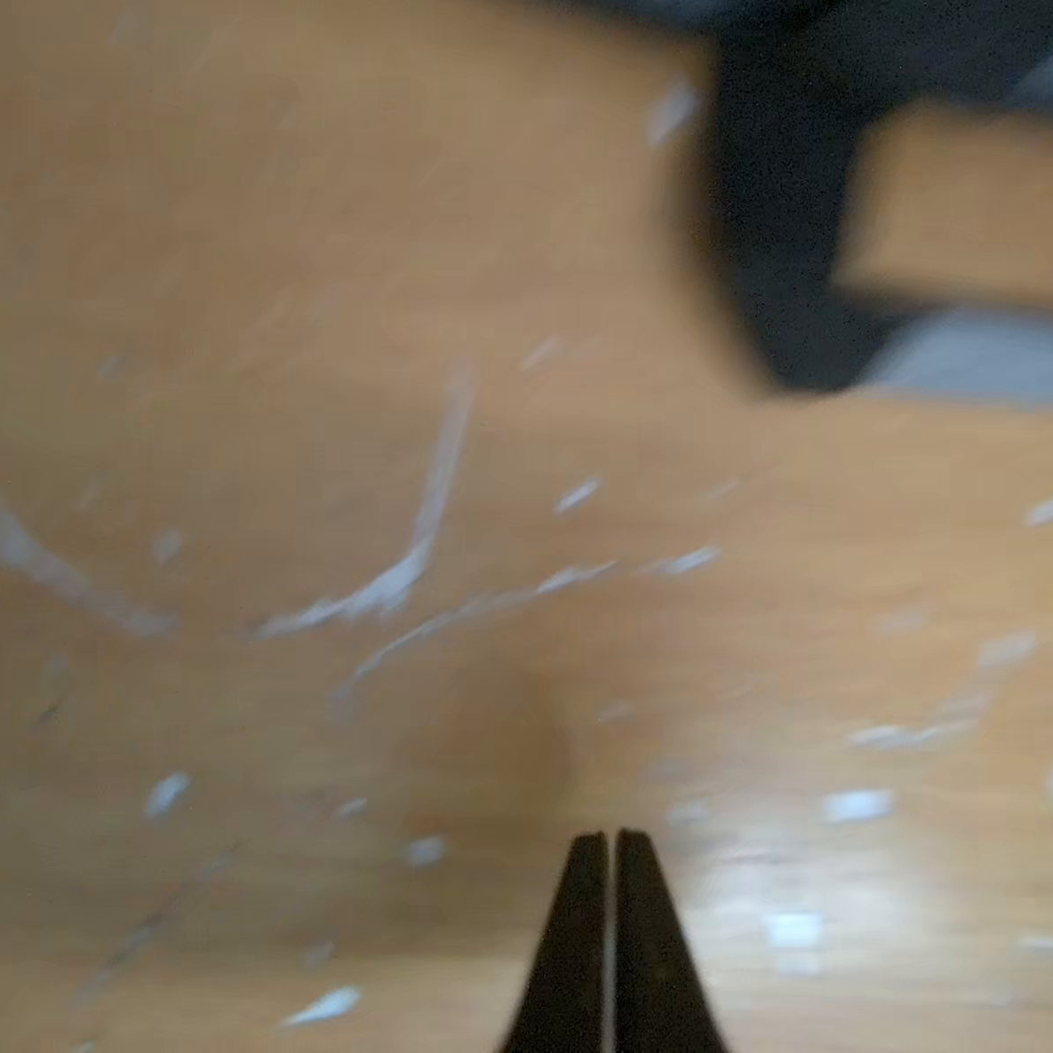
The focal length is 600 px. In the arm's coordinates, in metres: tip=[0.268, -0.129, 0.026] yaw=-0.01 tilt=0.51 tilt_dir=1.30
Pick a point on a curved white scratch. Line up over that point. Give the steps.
Curved white scratch: at (20, 551)
Spot straight below the gripper: (570, 803)
Offset right in the image ≈ -0.094 m
Offset up in the image ≈ 0.045 m
Image right, in the arm's axes = (cos(yaw), sin(yaw)) = (cos(-0.01), sin(-0.01)) = (1.000, -0.010)
Image up, in the arm's axes = (-sin(yaw), cos(yaw)) = (0.010, 1.000)
Move = offset right * image right + offset up * image up = -0.094 * (1.000, -0.010) + 0.045 * (0.010, 1.000) = (-0.094, 0.046) m
New position = tip + move = (0.268, -0.129) + (-0.094, 0.046) = (0.174, -0.083) m
Distance to move = sqrt((-0.094)^2 + 0.046^2) = 0.105 m
Lined up to begin with (within 0.02 m)? 0.105 >= 0.02, so no
